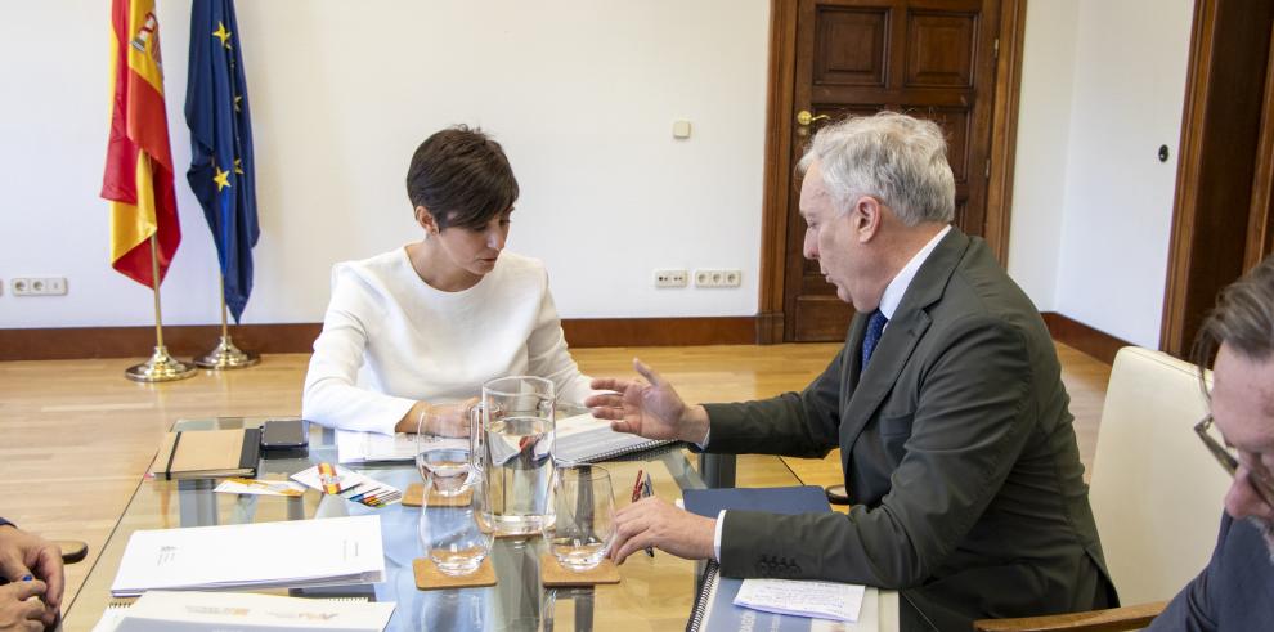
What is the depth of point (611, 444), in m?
1.887
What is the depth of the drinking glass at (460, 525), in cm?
135.6
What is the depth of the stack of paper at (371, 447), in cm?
183.9
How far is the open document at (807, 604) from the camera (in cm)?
127.4
